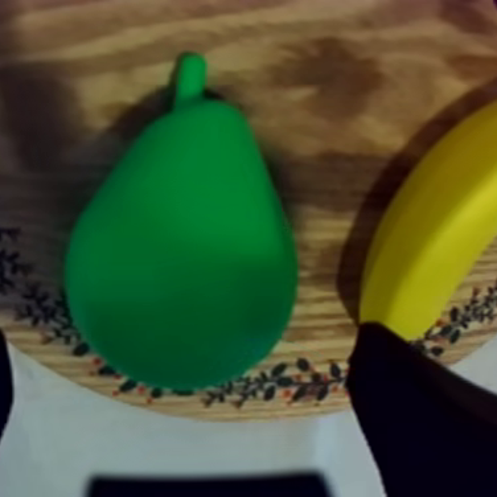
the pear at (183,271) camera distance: 5 inches
